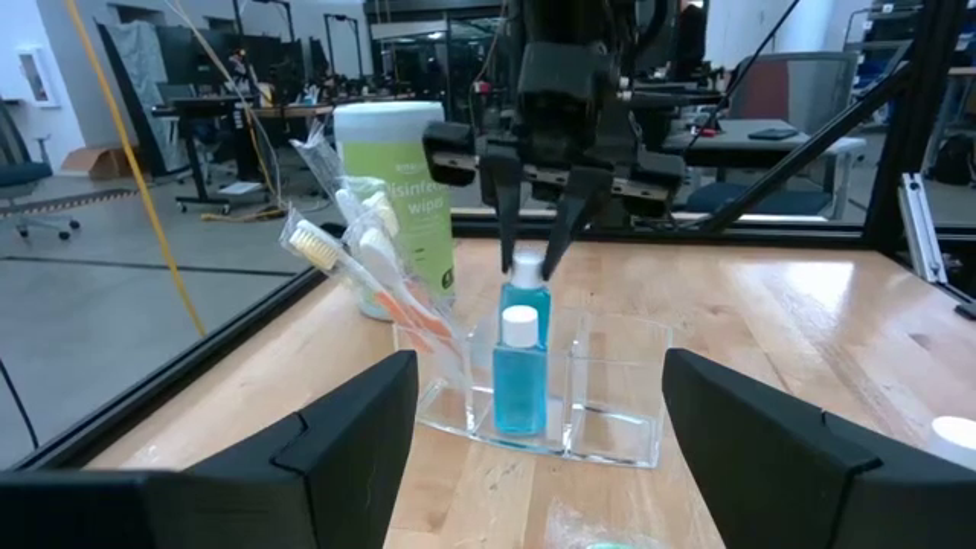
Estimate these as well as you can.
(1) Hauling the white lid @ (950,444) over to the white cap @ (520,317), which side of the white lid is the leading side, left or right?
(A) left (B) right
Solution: A
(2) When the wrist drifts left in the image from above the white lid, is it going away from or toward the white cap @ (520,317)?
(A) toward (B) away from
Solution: A
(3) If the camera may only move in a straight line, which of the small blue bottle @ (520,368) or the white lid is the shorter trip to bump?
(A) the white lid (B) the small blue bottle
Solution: A
